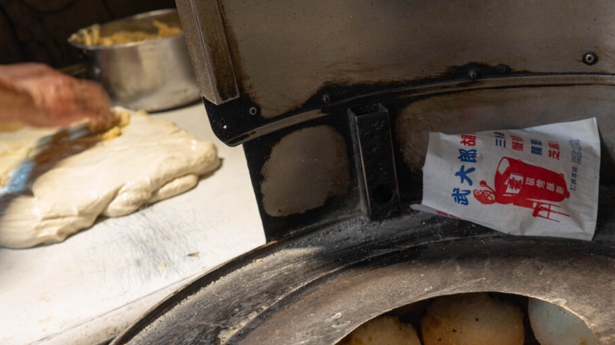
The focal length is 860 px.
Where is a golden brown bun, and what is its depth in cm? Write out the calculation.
Position in the image: (473, 332)
Edges: (420, 327), (525, 337)
Size in the image = sqrt((525 - 420)^2 + (337 - 327)^2) = 105 px
True size ≈ 9.8 cm
Distance from the camera = focal length * true size / size in the image = 860 * 9.8 / 105 = 80.3 cm
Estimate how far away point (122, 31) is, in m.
1.51
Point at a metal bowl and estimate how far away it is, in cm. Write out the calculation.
Position in the image: (143, 65)
Edges: (72, 35), (198, 89)
Size in the image = sqrt((198 - 72)^2 + (89 - 35)^2) = 137 px
True size ≈ 22.0 cm
Distance from the camera = focal length * true size / size in the image = 860 * 22.0 / 137 = 138.1 cm
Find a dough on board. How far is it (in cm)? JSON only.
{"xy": [53, 176], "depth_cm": 115.9}
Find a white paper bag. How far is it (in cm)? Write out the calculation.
Position in the image: (518, 178)
Edges: (423, 177), (598, 180)
Size in the image = sqrt((598 - 423)^2 + (180 - 177)^2) = 175 px
True size ≈ 16.8 cm
Distance from the camera = focal length * true size / size in the image = 860 * 16.8 / 175 = 82.6 cm
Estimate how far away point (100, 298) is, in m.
0.95
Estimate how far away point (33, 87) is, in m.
1.15
